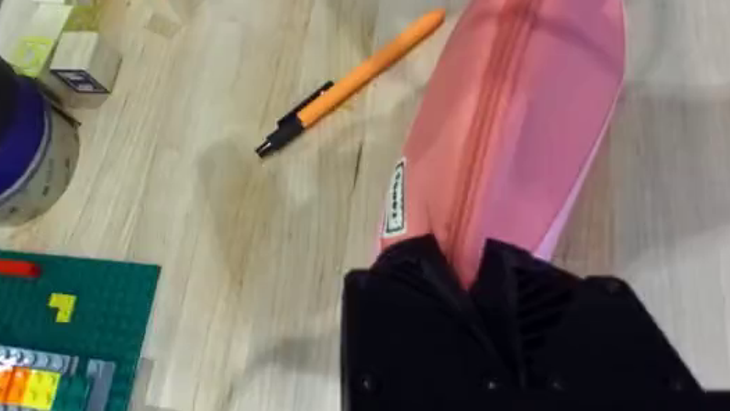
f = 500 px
<question>In this picture, how far from the camera is the spot at (x=640, y=95) (inches)?</question>
<answer>11.3 inches</answer>
<question>Measure how far the orange pen near (x=349, y=84) and the spot at (x=640, y=95) are from each other. Use inches.</question>
<answer>6.3 inches</answer>
<question>How far does the camera sit from the orange pen near (x=349, y=84) (inches)?</question>
<answer>12.1 inches</answer>
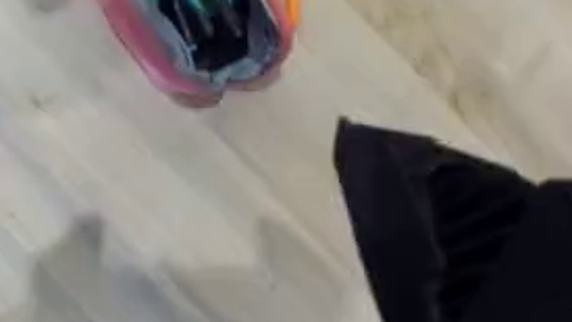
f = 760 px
<question>In this picture, how far from the camera is the spot at (x=313, y=63) (inches)?</question>
<answer>21.4 inches</answer>
<question>Measure how far the spot at (x=186, y=210) and the spot at (x=570, y=36) are from each other. Use inches.</question>
<answer>12.2 inches</answer>
<question>How far does the camera sit from the spot at (x=200, y=23) (inches)?</question>
<answer>19.5 inches</answer>
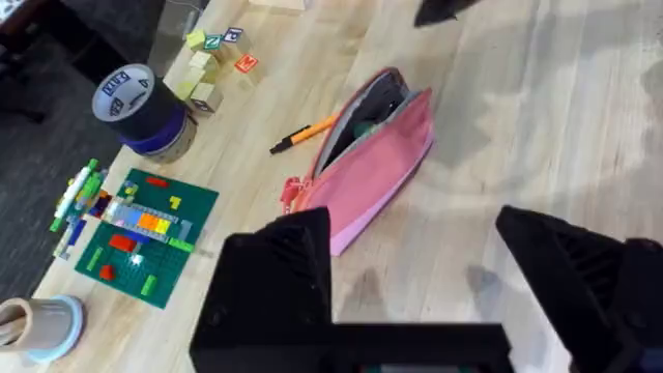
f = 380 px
<question>In this picture, how far from the camera is the bag near (x=377, y=165) (inches)?</question>
<answer>15.5 inches</answer>
<question>Measure how far the bag near (x=377, y=165) and the spot at (x=23, y=151) are from each other. Use inches.</question>
<answer>89.9 inches</answer>
<question>How far does the camera sit from the spot at (x=397, y=306) (inches)?</question>
<answer>15.7 inches</answer>
